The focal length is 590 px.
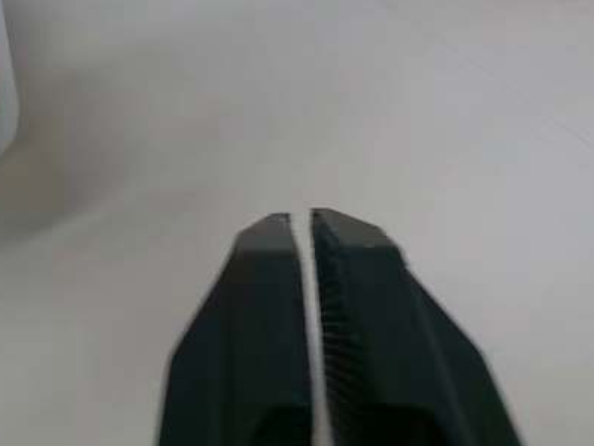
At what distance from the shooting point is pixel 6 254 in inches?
6.17

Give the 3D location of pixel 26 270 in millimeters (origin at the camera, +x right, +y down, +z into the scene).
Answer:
(-74, 13, 154)

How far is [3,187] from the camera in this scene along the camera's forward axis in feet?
0.553

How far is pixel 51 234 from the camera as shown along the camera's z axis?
16.2cm

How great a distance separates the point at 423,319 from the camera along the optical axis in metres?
0.071

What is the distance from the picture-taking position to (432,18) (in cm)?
26.2

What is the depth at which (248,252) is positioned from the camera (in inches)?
3.06

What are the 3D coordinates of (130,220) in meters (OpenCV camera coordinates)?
(-0.049, -0.001, 0.168)

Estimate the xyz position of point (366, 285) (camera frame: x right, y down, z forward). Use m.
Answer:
(0.008, 0.008, 0.073)

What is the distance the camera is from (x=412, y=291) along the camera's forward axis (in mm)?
74

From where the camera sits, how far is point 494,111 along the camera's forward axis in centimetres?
22.9

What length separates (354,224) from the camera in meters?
0.088
